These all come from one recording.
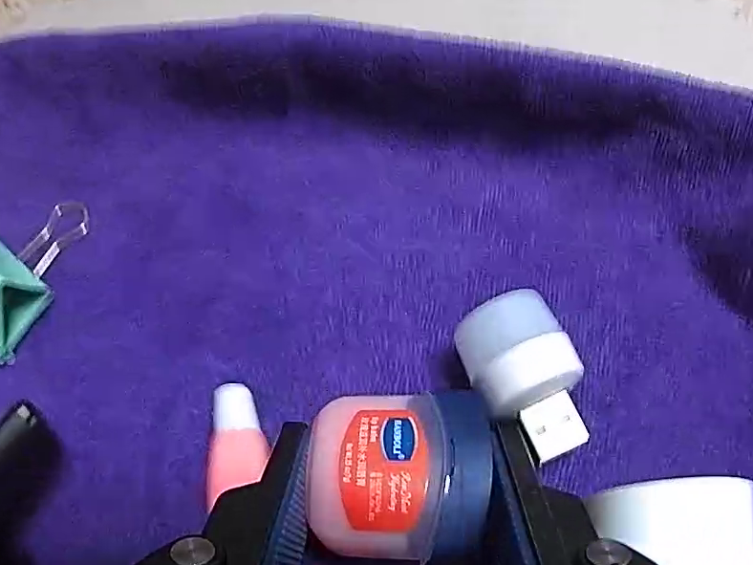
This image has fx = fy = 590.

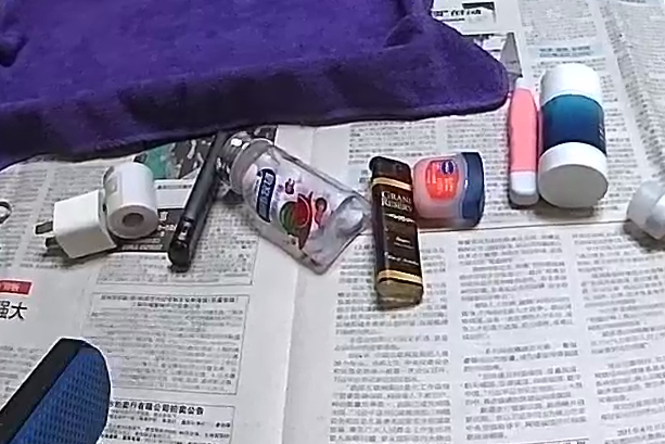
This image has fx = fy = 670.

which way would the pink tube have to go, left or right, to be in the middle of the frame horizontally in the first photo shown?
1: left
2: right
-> 2: right
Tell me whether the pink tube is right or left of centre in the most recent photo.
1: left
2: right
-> 2: right
